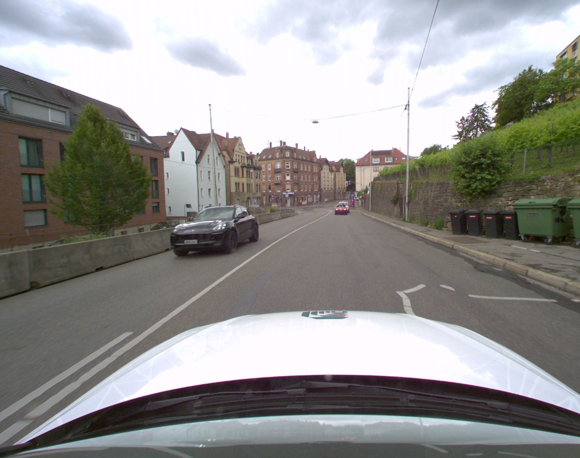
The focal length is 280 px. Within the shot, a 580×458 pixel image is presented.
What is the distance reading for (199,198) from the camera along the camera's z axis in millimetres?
46964

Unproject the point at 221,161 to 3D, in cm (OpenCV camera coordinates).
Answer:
(-1262, -1266, 5381)

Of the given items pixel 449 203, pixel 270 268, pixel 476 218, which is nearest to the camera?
pixel 270 268

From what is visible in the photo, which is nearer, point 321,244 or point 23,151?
point 321,244

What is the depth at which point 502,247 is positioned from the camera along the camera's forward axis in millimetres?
8168

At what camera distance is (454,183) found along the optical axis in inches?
487

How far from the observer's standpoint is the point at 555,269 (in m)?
5.48

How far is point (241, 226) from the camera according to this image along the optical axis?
10483 millimetres

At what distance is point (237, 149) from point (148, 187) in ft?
156

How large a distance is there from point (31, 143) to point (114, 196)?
1377 centimetres

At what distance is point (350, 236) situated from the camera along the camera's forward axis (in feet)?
41.1

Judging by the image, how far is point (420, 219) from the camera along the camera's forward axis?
1689cm

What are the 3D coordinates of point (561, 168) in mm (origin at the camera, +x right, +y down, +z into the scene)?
(10139, -2187, 9273)

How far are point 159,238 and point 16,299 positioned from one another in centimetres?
515

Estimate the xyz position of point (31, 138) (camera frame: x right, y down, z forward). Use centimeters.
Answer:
(-2004, -711, 2394)

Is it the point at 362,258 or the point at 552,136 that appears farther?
the point at 552,136

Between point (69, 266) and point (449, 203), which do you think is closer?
point (69, 266)

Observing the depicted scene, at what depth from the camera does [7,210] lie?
22506 mm

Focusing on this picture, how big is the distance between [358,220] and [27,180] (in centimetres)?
2622

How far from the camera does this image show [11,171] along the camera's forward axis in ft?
73.9

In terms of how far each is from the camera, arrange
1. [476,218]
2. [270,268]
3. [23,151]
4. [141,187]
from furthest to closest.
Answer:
[23,151], [141,187], [476,218], [270,268]

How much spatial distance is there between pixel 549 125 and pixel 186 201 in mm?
45151

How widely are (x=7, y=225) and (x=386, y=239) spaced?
26.5 m
